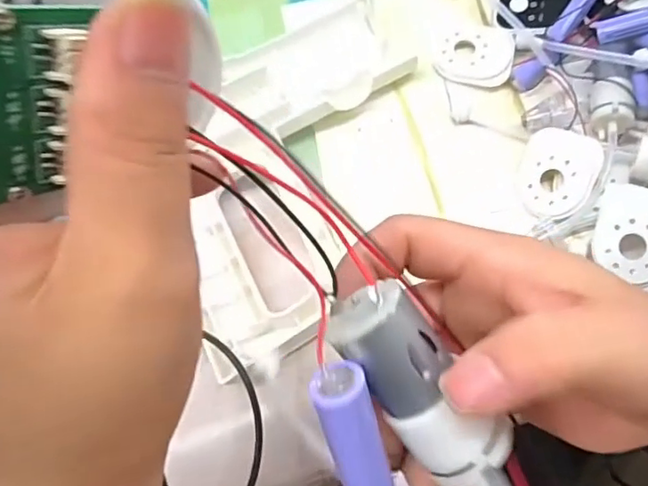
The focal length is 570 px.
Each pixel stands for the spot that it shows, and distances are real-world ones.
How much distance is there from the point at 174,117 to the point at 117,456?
6.7cm

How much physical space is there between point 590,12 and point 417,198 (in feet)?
0.601

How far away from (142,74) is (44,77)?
0.019 metres

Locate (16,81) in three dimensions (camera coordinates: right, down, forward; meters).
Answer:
(-0.050, -0.027, 0.105)

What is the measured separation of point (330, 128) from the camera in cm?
39.3

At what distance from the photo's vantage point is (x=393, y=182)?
1.210 feet

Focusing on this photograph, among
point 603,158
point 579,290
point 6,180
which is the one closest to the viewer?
point 6,180

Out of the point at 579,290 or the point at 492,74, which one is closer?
the point at 579,290

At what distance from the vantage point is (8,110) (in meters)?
0.106

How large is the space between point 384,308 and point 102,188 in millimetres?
71

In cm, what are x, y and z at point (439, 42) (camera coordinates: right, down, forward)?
(8.3, -14.3, 39.2)

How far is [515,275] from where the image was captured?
0.157 meters

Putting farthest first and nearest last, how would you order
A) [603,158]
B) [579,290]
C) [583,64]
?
[583,64]
[603,158]
[579,290]

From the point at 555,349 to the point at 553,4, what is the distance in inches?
13.34

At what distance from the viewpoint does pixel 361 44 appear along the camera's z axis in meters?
0.379

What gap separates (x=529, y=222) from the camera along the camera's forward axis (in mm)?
336

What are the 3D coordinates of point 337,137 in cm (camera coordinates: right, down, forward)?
(1.2, -7.2, 38.9)

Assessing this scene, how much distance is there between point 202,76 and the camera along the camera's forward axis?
136mm

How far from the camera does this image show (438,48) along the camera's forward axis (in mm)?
392

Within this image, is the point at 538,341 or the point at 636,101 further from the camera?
the point at 636,101

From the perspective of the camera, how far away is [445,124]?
1.240 feet

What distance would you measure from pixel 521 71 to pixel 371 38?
10.6 centimetres

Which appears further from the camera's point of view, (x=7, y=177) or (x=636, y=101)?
(x=636, y=101)
